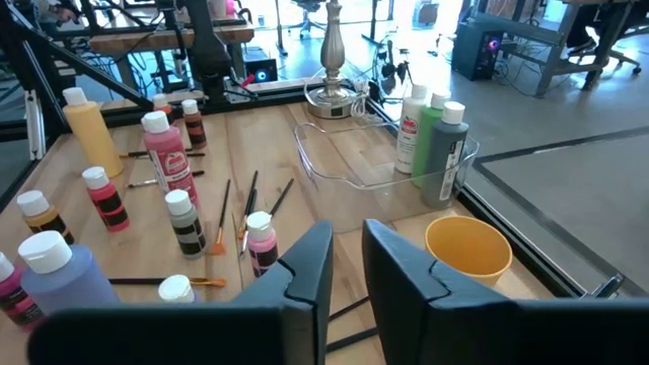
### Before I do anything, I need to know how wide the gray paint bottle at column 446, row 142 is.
4.3 cm wide.

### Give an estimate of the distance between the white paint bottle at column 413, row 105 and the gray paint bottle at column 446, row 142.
Roughly 9.5 cm in a straight line.

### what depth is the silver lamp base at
Looks like 78.8 cm.

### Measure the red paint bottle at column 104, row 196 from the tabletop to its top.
I'd say 9.9 cm.

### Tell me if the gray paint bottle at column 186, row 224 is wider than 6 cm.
no

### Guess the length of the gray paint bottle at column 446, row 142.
Roughly 16.0 cm.

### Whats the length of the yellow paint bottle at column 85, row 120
It's about 16.4 cm long.

